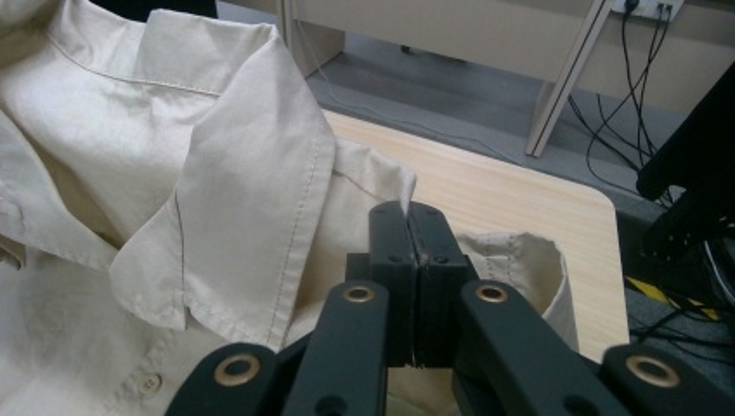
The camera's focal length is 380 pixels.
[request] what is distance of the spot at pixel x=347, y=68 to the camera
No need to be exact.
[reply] about 2.1 m
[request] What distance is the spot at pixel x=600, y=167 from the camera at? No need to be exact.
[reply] about 1.6 m
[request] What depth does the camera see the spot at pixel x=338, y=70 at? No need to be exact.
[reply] about 2.0 m
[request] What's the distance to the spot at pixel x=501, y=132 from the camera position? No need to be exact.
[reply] about 1.7 m
